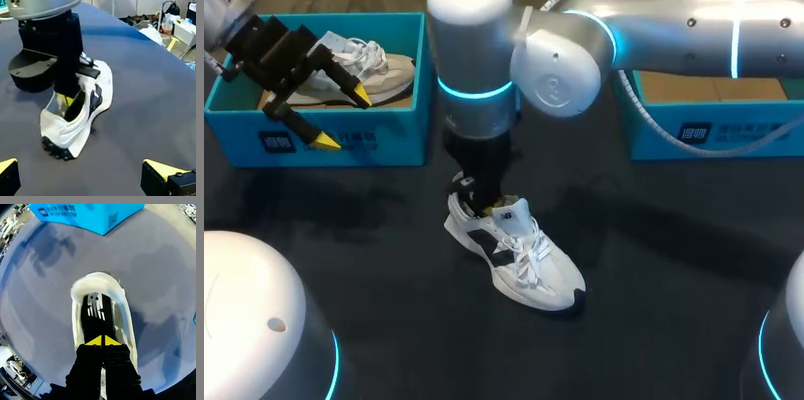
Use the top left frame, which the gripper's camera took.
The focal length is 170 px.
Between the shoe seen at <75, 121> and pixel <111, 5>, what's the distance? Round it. 8 ft
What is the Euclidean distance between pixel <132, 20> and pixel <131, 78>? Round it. 8 ft
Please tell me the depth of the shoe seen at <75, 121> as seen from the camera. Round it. 1 ft
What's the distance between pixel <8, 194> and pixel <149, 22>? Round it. 10 ft
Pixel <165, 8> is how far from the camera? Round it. 8 ft
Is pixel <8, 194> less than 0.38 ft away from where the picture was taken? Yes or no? yes
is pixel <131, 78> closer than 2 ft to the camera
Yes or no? yes
